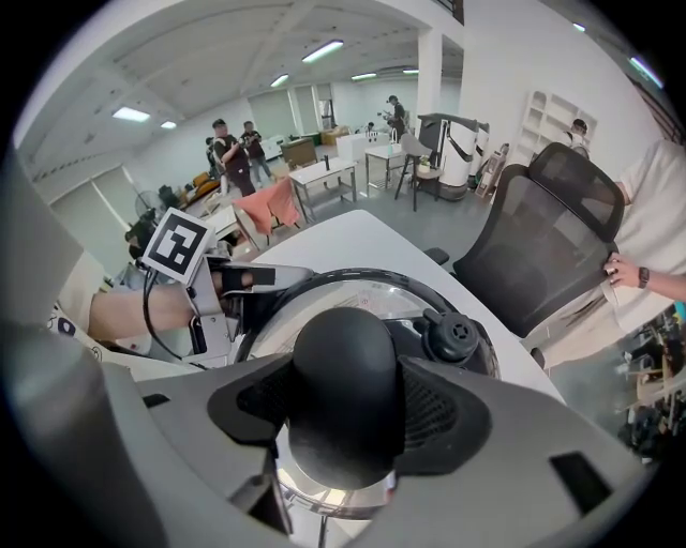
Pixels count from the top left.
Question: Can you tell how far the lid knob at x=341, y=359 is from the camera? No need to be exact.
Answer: 0.07 m from the camera.

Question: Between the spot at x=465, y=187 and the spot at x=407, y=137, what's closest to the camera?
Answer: The spot at x=407, y=137 is in front.

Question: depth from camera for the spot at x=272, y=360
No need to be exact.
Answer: 0.08 m, roughly.

